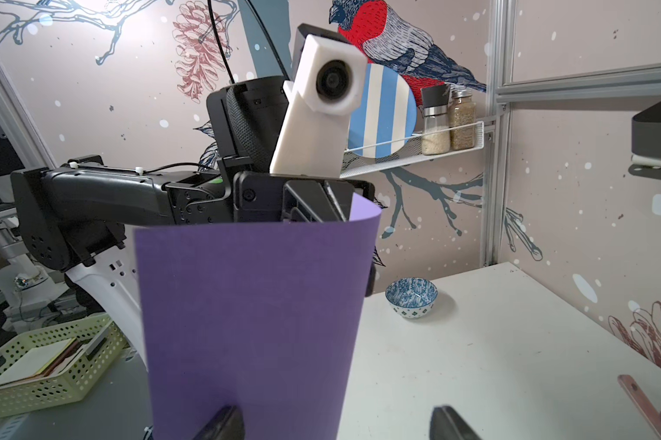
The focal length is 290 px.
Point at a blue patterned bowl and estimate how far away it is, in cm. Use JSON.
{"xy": [412, 293], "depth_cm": 73.5}
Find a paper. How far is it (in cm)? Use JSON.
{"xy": [253, 291], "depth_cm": 7.5}
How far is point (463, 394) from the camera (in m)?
0.503
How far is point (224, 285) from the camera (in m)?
0.072
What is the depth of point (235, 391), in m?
0.091
